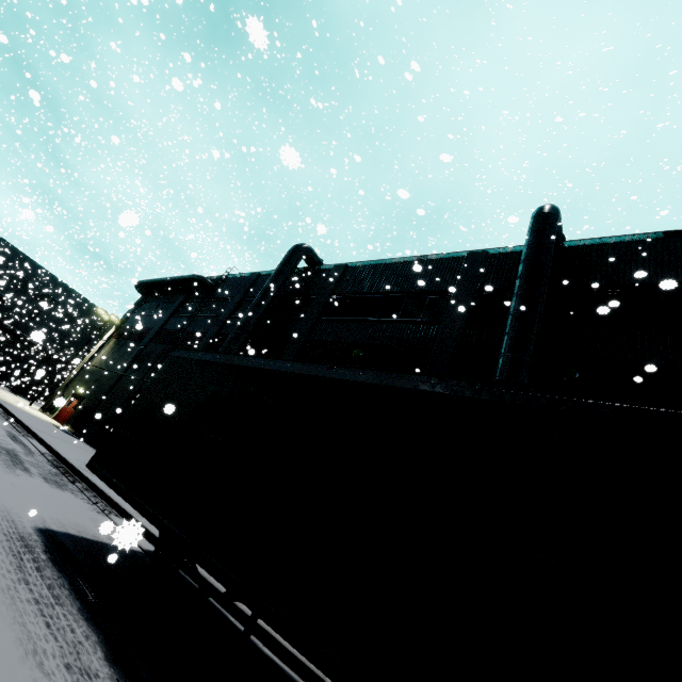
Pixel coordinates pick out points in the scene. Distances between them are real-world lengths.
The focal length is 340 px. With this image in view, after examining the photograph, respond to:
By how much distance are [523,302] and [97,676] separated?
12.1m

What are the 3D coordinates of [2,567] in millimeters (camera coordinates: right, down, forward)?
(-4391, 2939, 4426)

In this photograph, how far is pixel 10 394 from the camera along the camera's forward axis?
30.2 metres

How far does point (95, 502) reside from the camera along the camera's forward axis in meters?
9.62

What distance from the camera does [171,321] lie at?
27750 mm

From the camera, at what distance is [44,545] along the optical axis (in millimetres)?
5629

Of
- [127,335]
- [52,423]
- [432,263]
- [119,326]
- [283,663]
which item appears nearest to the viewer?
[283,663]

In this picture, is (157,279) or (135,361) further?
(157,279)

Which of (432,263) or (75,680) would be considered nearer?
(75,680)

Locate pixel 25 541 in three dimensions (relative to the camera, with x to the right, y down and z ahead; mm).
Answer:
(-5031, 3198, 5430)

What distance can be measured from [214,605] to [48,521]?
12.1 ft

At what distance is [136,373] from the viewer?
24.8 m

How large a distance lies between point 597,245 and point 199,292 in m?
26.7

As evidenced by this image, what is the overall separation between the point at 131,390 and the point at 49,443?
9.93 meters

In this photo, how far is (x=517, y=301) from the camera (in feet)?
36.5

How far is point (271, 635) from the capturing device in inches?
230

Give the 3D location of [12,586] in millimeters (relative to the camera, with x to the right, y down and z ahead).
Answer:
(-3981, 2974, 4129)

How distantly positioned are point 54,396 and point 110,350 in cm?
564

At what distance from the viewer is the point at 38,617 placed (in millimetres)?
3814

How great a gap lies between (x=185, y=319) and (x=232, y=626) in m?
24.1

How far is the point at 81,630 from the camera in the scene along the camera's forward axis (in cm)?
396

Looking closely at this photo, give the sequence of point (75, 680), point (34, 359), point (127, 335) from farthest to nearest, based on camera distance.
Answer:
point (34, 359) → point (127, 335) → point (75, 680)
